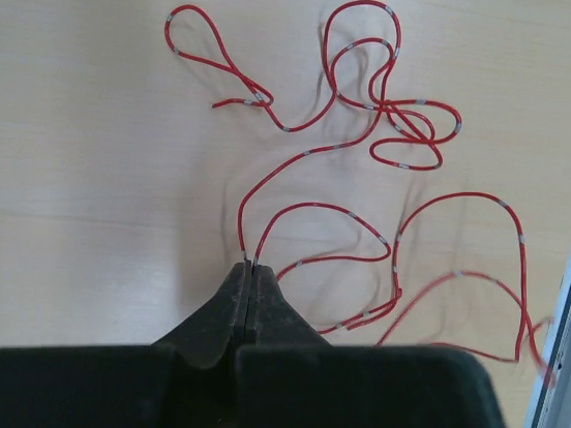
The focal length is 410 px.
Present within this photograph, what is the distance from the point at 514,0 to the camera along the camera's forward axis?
17.4cm

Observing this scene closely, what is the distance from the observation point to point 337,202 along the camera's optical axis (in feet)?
0.575

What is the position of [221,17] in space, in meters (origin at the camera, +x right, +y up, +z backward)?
(-0.024, 0.075, -0.154)

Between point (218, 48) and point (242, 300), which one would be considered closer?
point (242, 300)

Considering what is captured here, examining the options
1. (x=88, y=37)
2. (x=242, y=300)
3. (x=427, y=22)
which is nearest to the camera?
(x=242, y=300)

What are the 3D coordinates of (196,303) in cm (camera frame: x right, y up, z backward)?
(-3.9, -3.9, -17.2)

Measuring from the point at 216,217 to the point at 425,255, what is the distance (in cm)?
9.6

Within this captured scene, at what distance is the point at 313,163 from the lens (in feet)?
0.560

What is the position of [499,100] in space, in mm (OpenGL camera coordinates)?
(93, 49, -180)

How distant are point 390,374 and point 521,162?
188 millimetres

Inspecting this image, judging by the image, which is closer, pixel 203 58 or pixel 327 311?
pixel 203 58

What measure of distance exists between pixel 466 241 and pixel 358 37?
0.336 ft

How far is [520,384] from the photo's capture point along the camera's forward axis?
0.210 metres

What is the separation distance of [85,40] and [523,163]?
0.628ft

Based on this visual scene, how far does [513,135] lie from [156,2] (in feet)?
0.524

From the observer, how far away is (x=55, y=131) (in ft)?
0.494

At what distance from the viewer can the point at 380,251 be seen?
183mm

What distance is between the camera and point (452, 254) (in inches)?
7.47

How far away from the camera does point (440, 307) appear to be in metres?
0.194

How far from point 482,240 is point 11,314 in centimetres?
20.9

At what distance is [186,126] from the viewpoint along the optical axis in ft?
0.522

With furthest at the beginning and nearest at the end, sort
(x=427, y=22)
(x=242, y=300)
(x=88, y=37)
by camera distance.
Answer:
1. (x=427, y=22)
2. (x=88, y=37)
3. (x=242, y=300)

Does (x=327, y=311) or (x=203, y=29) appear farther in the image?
(x=327, y=311)
